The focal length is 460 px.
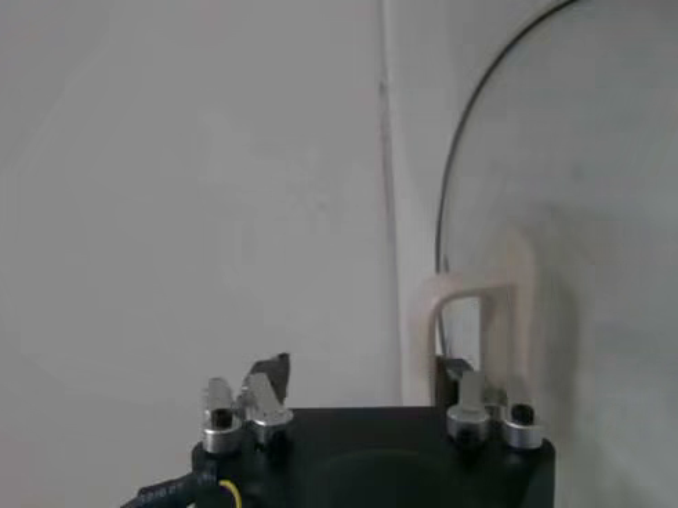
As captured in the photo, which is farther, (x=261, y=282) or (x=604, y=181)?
(x=261, y=282)

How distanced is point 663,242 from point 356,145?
12.93 inches

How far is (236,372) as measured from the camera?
18.44 inches

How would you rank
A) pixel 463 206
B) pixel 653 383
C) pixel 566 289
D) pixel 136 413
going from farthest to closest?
1. pixel 136 413
2. pixel 463 206
3. pixel 566 289
4. pixel 653 383

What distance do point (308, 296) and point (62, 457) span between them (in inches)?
11.74

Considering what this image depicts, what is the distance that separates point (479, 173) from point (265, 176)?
231 mm

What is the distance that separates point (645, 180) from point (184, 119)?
37.1cm

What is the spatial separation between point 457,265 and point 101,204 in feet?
1.054

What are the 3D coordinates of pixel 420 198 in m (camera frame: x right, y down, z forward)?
(0.067, -0.046, 0.375)

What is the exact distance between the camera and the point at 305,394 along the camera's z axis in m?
0.488

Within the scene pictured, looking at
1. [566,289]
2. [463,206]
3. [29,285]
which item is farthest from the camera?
[29,285]

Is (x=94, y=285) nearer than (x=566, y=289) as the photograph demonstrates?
No

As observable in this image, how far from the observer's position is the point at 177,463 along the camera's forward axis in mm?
475

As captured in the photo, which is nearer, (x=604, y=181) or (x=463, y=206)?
(x=604, y=181)

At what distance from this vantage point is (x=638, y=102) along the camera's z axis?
15.0cm

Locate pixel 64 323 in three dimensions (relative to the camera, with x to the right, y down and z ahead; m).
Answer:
(-0.263, 0.067, 0.427)

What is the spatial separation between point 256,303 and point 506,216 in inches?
11.15

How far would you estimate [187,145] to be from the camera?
41.7cm

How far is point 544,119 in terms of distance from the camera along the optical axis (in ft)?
0.653

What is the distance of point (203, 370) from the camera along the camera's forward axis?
18.16 inches

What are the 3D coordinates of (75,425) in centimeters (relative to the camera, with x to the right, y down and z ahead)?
(-26.5, 17.2, 44.7)

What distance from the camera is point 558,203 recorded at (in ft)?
0.642

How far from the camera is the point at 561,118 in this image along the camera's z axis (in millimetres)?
188
